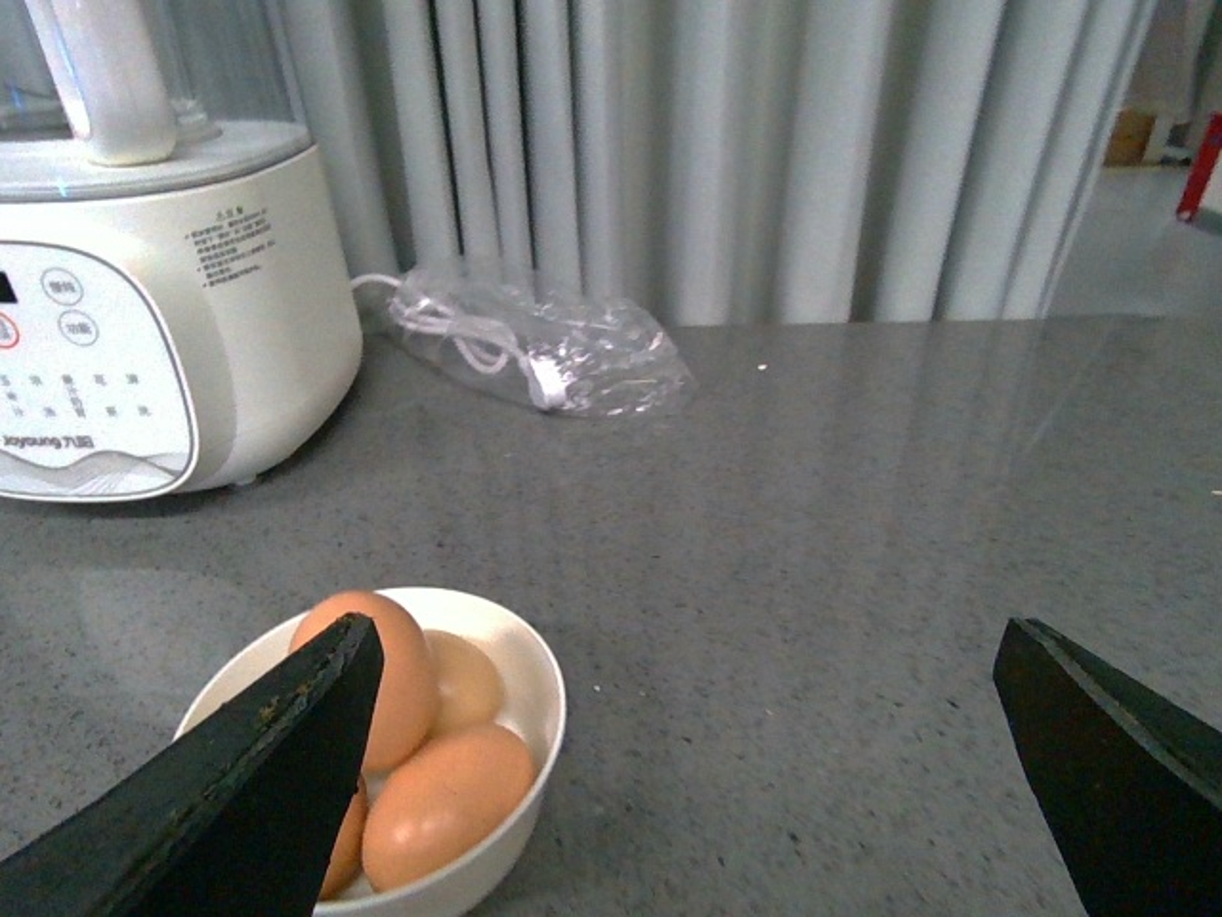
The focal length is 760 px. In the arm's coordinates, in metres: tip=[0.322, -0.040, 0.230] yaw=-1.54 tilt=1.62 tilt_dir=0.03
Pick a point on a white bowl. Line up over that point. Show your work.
White bowl: pixel (440, 887)
Spot straight below the gripper: below the picture
Gap right in the picture: about -0.060 m
Gap up in the picture: about 0.045 m
Picture right, in the arm's axes = (cos(yaw), sin(yaw)) = (cos(-1.54), sin(-1.54)) = (0.031, -1.000)
Picture up, in the arm's axes = (-sin(yaw), cos(yaw)) = (1.000, 0.031)
Move = gap right * picture right + gap up * picture up = -0.060 * (0.031, -1.000) + 0.045 * (1.000, 0.031) = (0.043, 0.061) m
New position = tip + move = (0.322, -0.040) + (0.043, 0.061) = (0.365, 0.021) m
Distance to move = sqrt(0.043^2 + 0.061^2) = 0.075 m
Lined up before moving (within 0.02 m)? 0.075 >= 0.02, so no
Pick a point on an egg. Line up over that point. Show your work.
Egg: pixel (443, 801)
Spot straight below the gripper: below the picture
Gap right in the picture: about -0.062 m
Gap up in the picture: about 0.068 m
Picture right, in the arm's axes = (cos(yaw), sin(yaw)) = (cos(-1.54), sin(-1.54)) = (0.031, -1.000)
Picture up, in the arm's axes = (-sin(yaw), cos(yaw)) = (1.000, 0.031)
Move = gap right * picture right + gap up * picture up = -0.062 * (0.031, -1.000) + 0.068 * (1.000, 0.031) = (0.066, 0.064) m
New position = tip + move = (0.322, -0.040) + (0.066, 0.064) = (0.388, 0.024) m
Distance to move = sqrt(0.066^2 + 0.064^2) = 0.092 m
Lined up before moving (within 0.02 m)? 0.092 >= 0.02, so no
